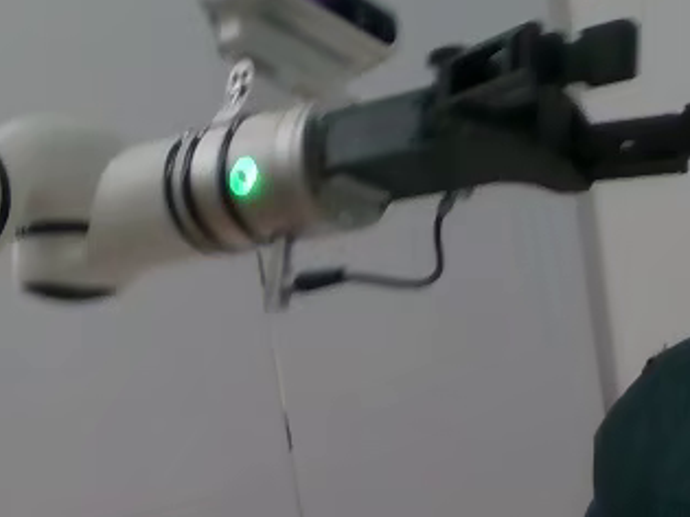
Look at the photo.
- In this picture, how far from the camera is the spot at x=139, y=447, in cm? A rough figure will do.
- Measured from the camera, the spot at x=139, y=447 is 160 centimetres away.
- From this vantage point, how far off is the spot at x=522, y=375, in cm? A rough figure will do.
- In camera coordinates, the spot at x=522, y=375 has a depth of 158 centimetres.
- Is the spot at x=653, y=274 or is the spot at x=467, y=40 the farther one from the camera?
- Between the spot at x=467, y=40 and the spot at x=653, y=274, the one that lies farther from the camera is the spot at x=467, y=40.
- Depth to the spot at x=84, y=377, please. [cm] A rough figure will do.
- The camera is separated from the spot at x=84, y=377 by 159 centimetres.
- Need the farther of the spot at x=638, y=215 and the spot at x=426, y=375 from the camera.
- Seen from the camera, of the spot at x=638, y=215 and the spot at x=426, y=375 the further one is the spot at x=426, y=375.
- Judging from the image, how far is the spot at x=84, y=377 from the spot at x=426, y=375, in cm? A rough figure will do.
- Measured point to point, the spot at x=84, y=377 and the spot at x=426, y=375 are 41 centimetres apart.
